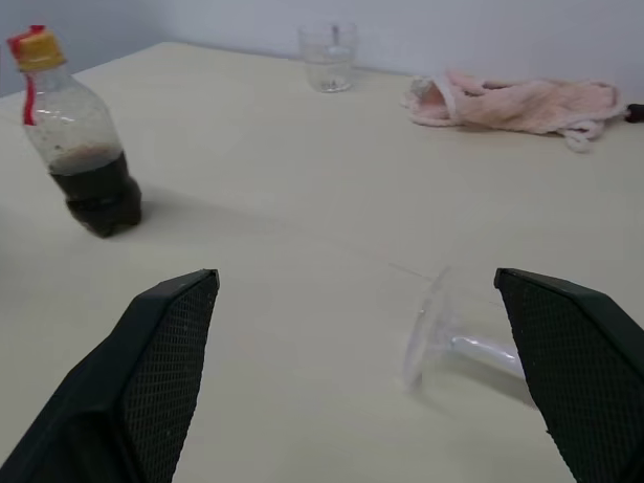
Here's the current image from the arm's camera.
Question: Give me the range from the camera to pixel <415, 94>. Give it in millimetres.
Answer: About 535 mm from the camera.

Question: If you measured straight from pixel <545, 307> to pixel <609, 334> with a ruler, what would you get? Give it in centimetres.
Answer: Around 1.7 cm.

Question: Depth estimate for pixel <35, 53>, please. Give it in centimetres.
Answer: Somewhere near 28.2 cm.

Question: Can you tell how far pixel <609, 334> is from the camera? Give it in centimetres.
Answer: 6.7 cm.

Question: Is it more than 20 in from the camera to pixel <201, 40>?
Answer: yep

